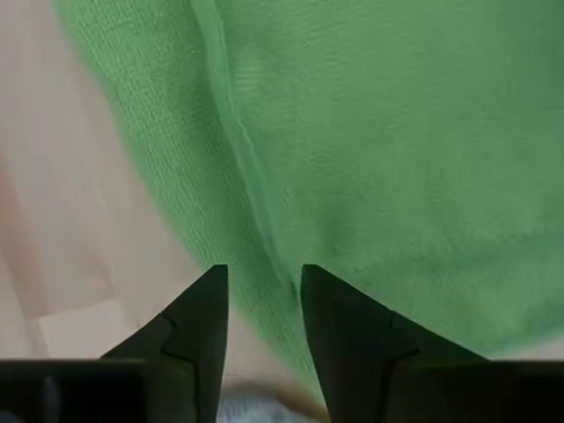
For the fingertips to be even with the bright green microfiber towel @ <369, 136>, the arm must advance 0.029 metres.
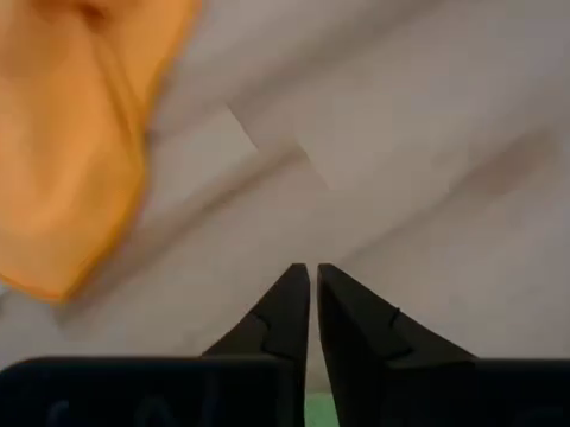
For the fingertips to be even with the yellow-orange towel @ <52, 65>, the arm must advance 0.170 metres.
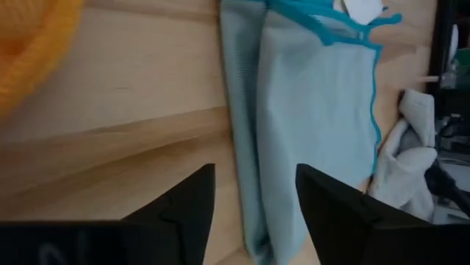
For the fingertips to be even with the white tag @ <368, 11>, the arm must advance 0.163 metres.
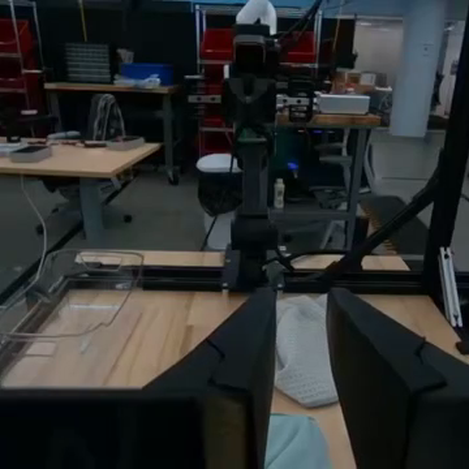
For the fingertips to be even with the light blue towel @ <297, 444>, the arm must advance 0.268 metres.
